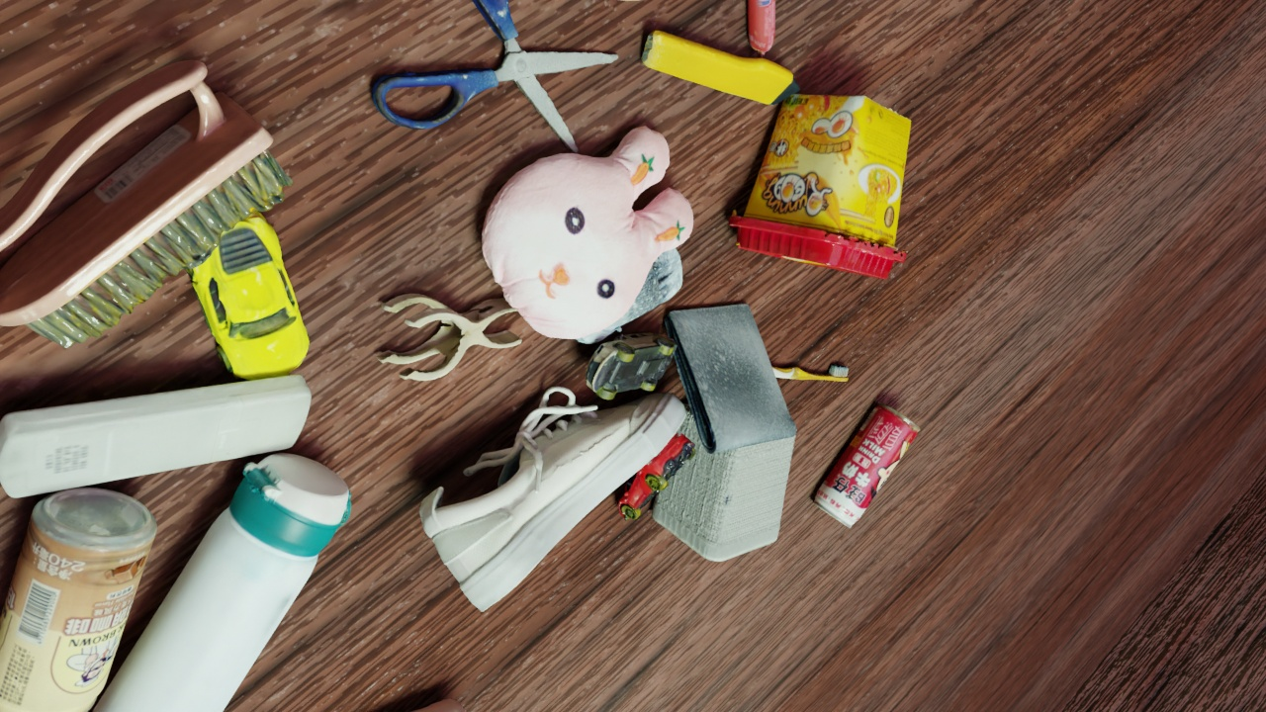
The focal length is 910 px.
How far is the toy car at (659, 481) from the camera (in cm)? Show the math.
Opposite edges: (689, 439), (620, 513)
Actual span: about 8.4 cm
Span in the image = sqrt((689 - 620)^2 + (513 - 439)^2) = 101 px
Depth = focal length * actual span / span in the image = 910 * 8.4 / 101 = 75.7 cm
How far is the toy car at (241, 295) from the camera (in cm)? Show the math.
Opposite edges: (237, 223), (284, 375)
Actual span: about 8.6 cm
Span in the image = sqrt((284 - 237)^2 + (375 - 223)^2) = 159 px
Depth = focal length * actual span / span in the image = 910 * 8.6 / 159 = 49.2 cm
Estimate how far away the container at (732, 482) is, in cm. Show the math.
Opposite edges: (653, 518), (793, 436)
Actual span: about 14.3 cm
Span in the image = sqrt((793 - 653)^2 + (518 - 436)^2) = 162 px
Depth = focal length * actual span / span in the image = 910 * 14.3 / 162 = 80.3 cm
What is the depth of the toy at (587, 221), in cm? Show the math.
Opposite edges: (493, 279), (691, 205)
Actual span: about 14.0 cm
Span in the image = sqrt((691 - 493)^2 + (279 - 205)^2) = 211 px
Depth = focal length * actual span / span in the image = 910 * 14.0 / 211 = 60.4 cm
